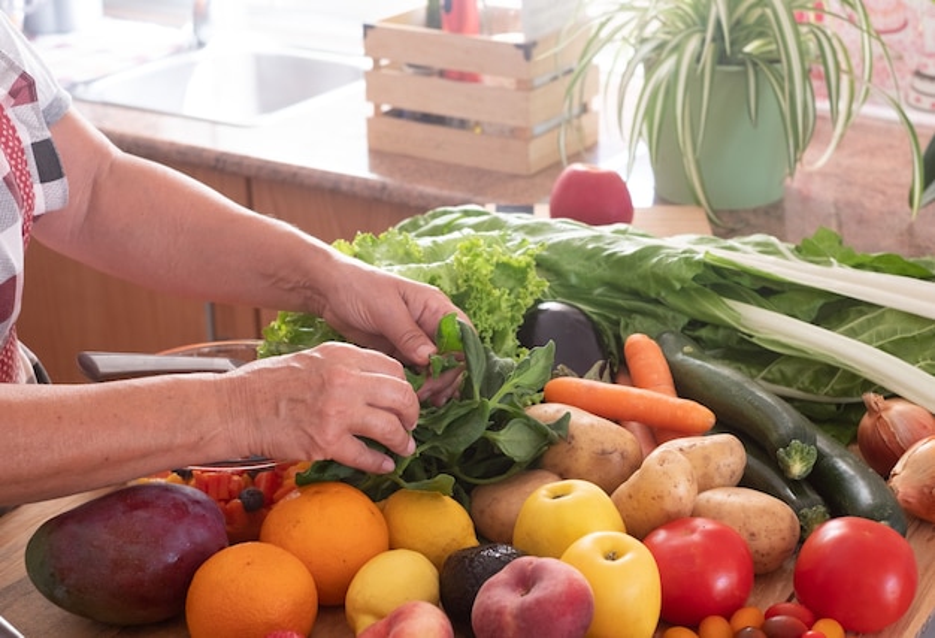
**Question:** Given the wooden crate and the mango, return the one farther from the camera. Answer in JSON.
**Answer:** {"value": "wooden crate"}

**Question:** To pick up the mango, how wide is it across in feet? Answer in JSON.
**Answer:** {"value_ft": 0.3}

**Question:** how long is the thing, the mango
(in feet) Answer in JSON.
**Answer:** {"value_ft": 0.4}

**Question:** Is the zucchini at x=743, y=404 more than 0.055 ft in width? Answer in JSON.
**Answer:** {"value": true}

